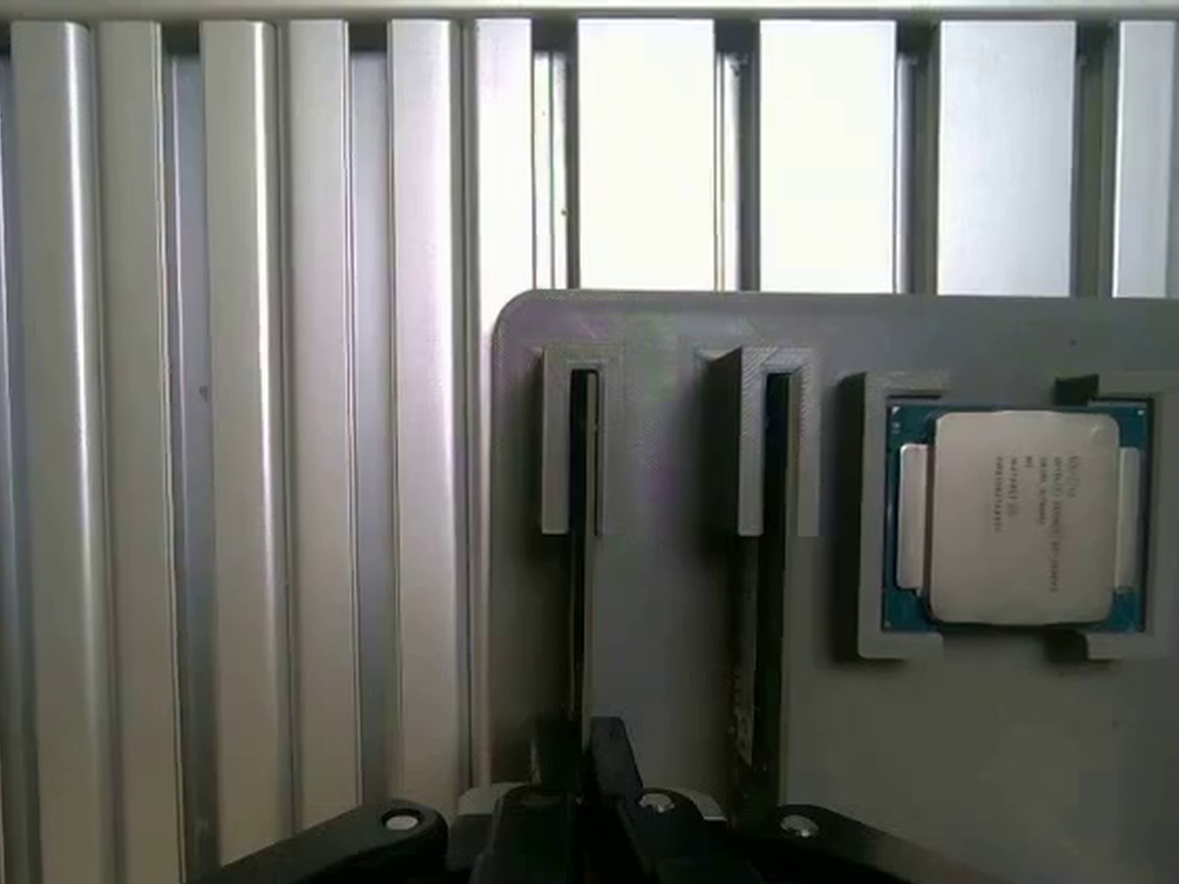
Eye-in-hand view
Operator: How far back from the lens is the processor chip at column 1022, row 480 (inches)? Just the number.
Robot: 6.3
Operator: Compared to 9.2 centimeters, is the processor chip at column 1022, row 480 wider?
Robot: No.
